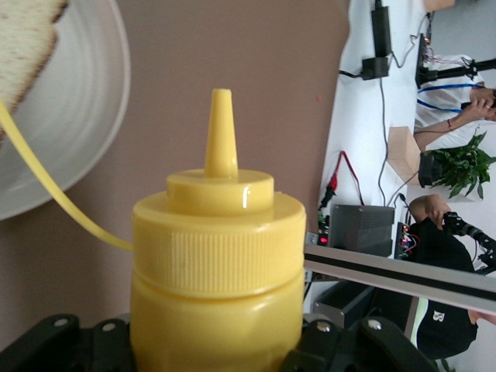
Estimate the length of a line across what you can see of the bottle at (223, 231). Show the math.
True span ≈ 5.1 cm
Endpoints: (133, 229), (303, 233)
Apparent span = √((303 − 133)² + (233 − 229)²) = 170 px
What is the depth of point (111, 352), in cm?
9.3
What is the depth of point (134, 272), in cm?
8.9
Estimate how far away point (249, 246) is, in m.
0.079
